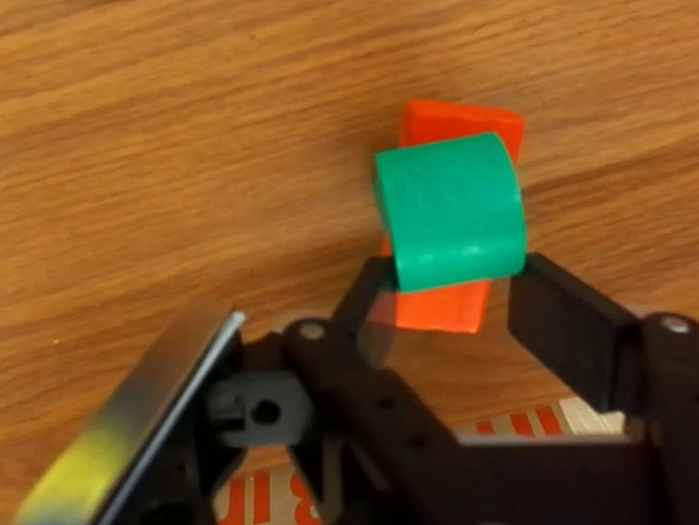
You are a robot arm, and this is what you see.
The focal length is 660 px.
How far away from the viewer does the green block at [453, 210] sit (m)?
~0.150 m
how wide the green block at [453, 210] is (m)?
~0.031 m
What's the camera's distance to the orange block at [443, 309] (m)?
~0.184 m
